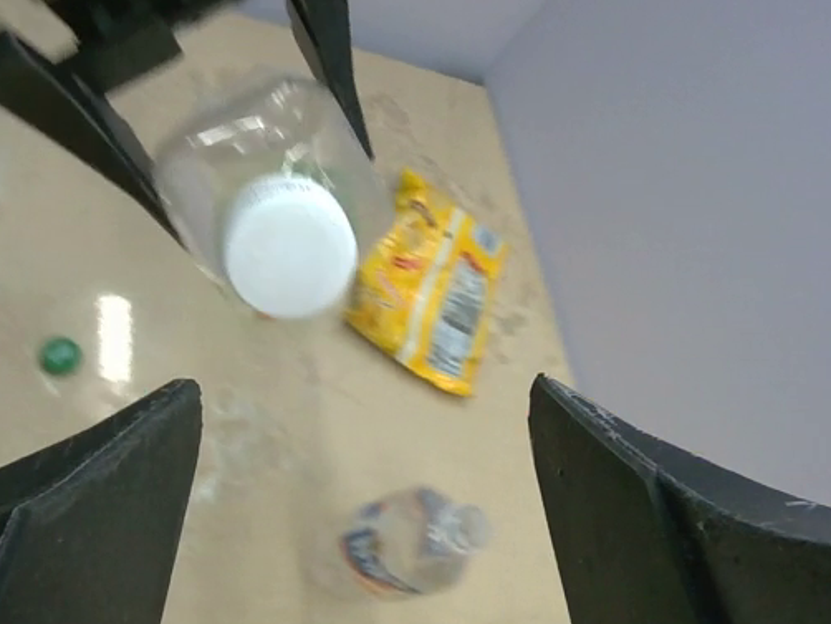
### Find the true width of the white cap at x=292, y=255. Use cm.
Roughly 3.9 cm.

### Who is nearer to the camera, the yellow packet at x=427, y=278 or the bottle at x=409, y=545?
The bottle.

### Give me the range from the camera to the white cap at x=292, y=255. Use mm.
Roughly 187 mm.

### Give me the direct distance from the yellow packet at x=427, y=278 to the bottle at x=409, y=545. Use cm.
Roughly 35.4 cm.

